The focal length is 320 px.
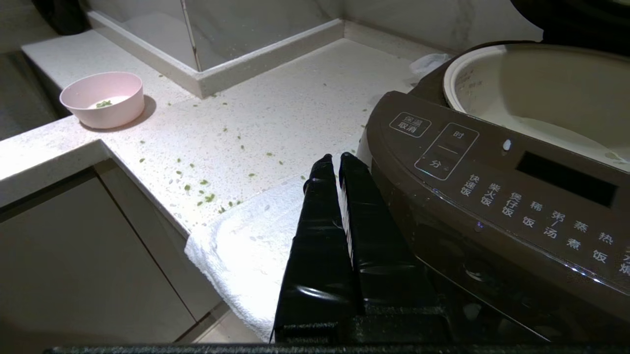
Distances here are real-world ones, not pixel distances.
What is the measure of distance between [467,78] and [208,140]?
36.7cm

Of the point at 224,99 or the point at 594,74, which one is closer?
the point at 594,74

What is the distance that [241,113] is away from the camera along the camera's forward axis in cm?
54.4

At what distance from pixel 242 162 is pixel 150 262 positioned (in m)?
0.44

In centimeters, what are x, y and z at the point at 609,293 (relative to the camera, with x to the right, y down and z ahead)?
(11.4, 4.4, 12.0)

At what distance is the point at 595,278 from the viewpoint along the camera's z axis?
123mm

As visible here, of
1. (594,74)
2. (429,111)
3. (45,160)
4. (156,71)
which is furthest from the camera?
(156,71)

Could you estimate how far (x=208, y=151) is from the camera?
1.549ft

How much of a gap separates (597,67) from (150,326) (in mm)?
1042

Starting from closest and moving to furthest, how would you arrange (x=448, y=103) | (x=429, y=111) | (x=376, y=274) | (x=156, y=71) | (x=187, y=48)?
(x=376, y=274), (x=429, y=111), (x=448, y=103), (x=187, y=48), (x=156, y=71)

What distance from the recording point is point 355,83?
62.1 centimetres

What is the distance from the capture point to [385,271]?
3.14 inches

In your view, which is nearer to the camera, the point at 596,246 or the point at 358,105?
the point at 596,246

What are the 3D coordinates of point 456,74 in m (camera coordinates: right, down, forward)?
(0.136, -0.101, 0.299)

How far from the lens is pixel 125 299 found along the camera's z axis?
73.0 cm

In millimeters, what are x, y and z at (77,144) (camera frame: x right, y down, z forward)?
(-365, -56, 481)

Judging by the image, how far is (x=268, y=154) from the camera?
46.8 centimetres

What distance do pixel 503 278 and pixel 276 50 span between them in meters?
0.62

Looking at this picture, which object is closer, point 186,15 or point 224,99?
point 186,15

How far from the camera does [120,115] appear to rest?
496 mm

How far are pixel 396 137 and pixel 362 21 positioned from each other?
668 millimetres

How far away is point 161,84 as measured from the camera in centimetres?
60.8

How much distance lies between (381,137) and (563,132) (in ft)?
1.02
